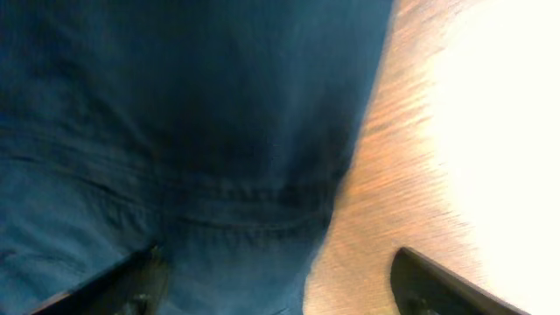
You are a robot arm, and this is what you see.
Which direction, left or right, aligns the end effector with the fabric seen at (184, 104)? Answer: Left.
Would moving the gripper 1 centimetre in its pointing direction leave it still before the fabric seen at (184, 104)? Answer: Yes.
